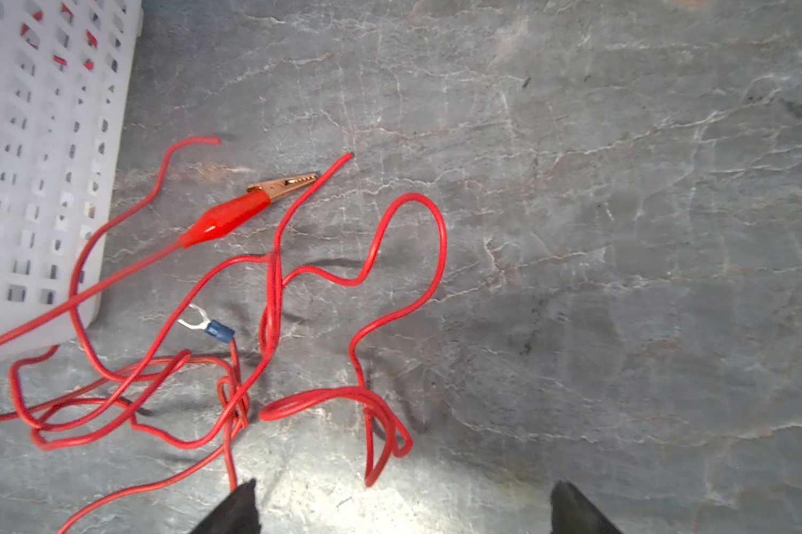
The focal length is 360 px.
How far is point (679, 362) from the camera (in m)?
0.144
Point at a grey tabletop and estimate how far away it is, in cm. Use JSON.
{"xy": [664, 268], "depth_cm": 14.9}
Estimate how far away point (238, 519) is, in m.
0.087
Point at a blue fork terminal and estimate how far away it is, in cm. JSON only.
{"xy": [219, 328], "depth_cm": 16.5}
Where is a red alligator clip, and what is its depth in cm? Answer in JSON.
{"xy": [231, 214], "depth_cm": 16.6}
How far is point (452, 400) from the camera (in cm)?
15.8
